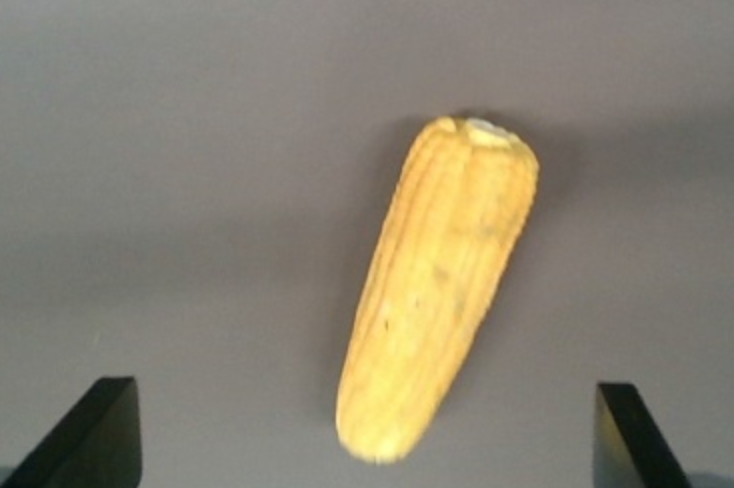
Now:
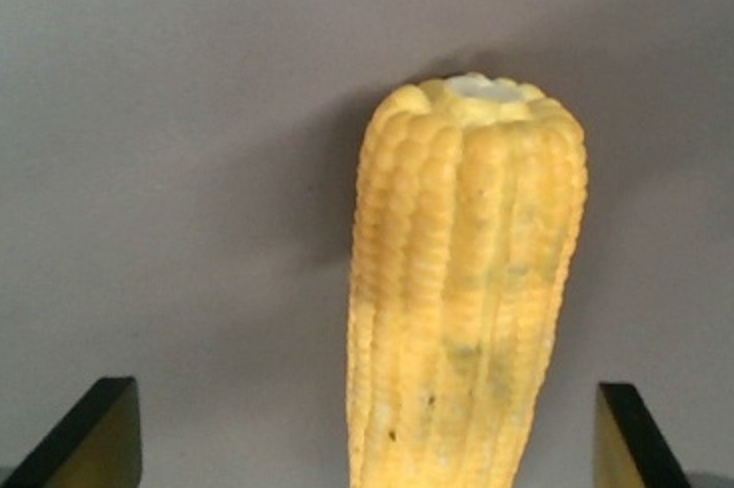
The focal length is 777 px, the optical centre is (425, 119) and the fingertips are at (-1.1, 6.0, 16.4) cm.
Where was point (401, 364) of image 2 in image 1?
[404, 276]
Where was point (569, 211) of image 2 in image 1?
[521, 207]
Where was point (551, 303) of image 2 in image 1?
[500, 259]
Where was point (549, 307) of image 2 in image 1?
[498, 261]
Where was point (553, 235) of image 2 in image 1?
[509, 218]
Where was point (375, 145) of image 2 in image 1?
[421, 144]
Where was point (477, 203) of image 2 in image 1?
[472, 186]
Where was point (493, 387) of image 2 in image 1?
[454, 303]
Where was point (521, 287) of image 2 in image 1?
[484, 242]
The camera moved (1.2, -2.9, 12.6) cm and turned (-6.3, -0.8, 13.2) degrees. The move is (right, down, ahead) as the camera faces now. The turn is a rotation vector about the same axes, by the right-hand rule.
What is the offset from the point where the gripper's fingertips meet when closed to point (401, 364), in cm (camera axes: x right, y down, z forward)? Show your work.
Match in image 1: (404, 276)
Lens distortion: small
Without the rotation = (404, 276) rotated by (6.3, 0.8, -13.2) degrees = (441, 189)
Disparity in y = 189 − 364 = -175 px
Pixels from centre = 189 − 119 = 70 px
Depth = (focal length × move down − pixels from centre × move ahead) ÷ disparity = (777 × (-2.9) − 70 × 12.6) ÷ (-175) = (-2253.3 − 882) ÷ (-175) = -3135.3 ÷ (-175) = 17.9 cm
Right of the camera = (x − centre x) × depth ÷ focal length = (401 − 425) × 17.9 ÷ 777 = -0.6 cm
Down from the camera = (y − centre y) × depth ÷ focal length = (364 − 119) × 17.9 ÷ 777 = 5.6 cm
From the fingertips = (right, down, depth) − fingertips = (-0.6, 5.6, 17.9) − (-1.1, 6.0, 16.4) = (0.5, -0.4, 1.5) cm
Is that point where the fingertips would close? no
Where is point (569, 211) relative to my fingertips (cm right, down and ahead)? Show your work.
Match in image 1: (521, 207)
Lens distortion: small
Without the rotation = (521, 207) rotated by (6.3, 0.8, -13.2) degrees = (539, 97)
Disparity in y = 97 − 211 = -114 px
Pixels from centre = 97 − 119 = -22 px
Depth = (focal length × move down − pixels from centre × move ahead) ÷ disparity = (777 × (-2.9) − (-22) × 12.6) ÷ (-114) = (-2253.3 − (-277.2)) ÷ (-114) = -1976.1 ÷ (-114) = 17.3 cm
Right of the camera = (x − centre x) × depth ÷ focal length = (569 − 425) × 17.3 ÷ 777 = 3.2 cm
Down from the camera = (y − centre y) × depth ÷ focal length = (211 − 119) × 17.3 ÷ 777 = 2.0 cm
From the fingertips = (right, down, depth) − fingertips = (3.2, 2.0, 17.3) − (-1.1, 6.0, 16.4) = (4.3, -4.0, 0.9) cm
Is that point where the fingertips would close? no
